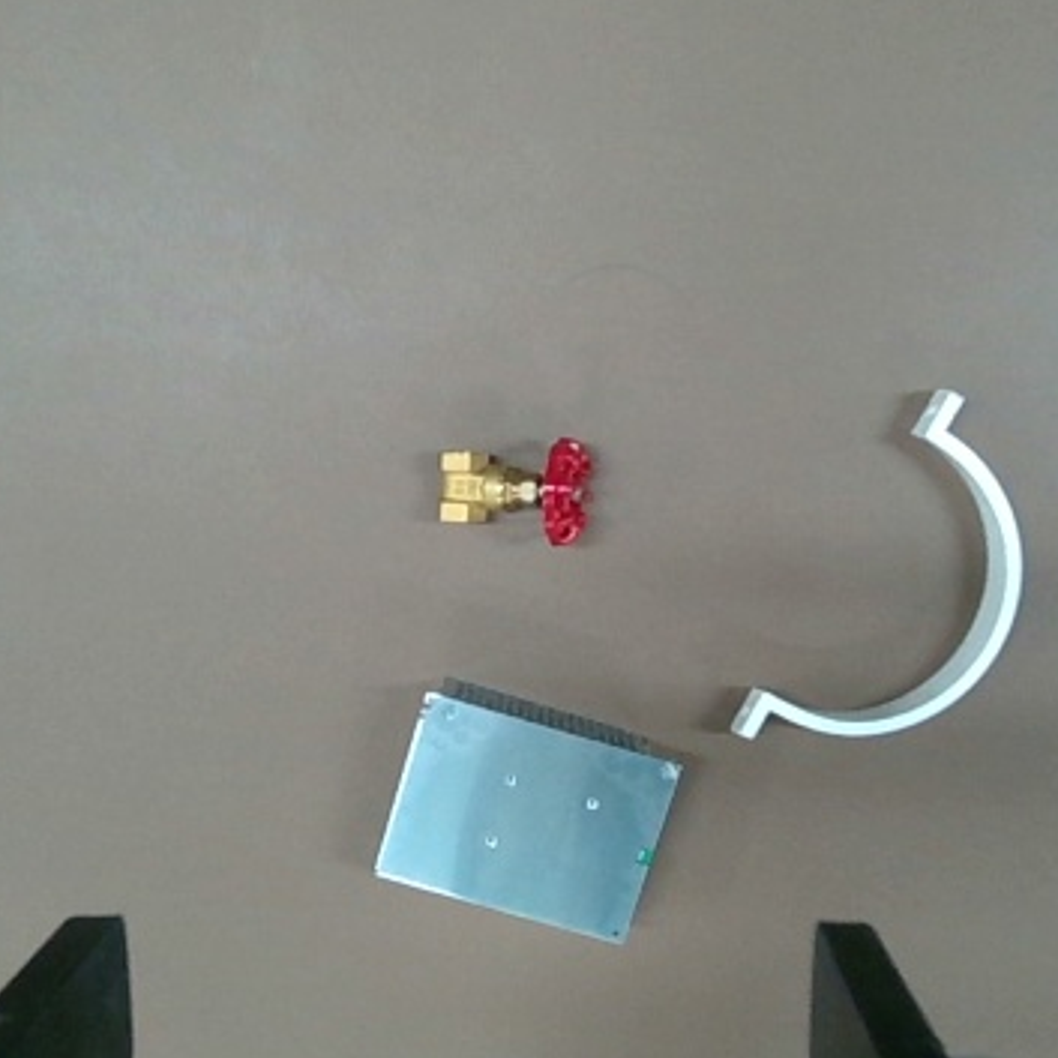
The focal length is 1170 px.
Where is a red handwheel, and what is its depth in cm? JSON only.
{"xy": [570, 466], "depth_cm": 54.7}
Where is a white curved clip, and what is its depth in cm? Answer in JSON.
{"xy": [969, 660], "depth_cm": 57.8}
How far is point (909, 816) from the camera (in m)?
0.611
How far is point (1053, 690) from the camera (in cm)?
60.2
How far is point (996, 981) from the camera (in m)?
0.622
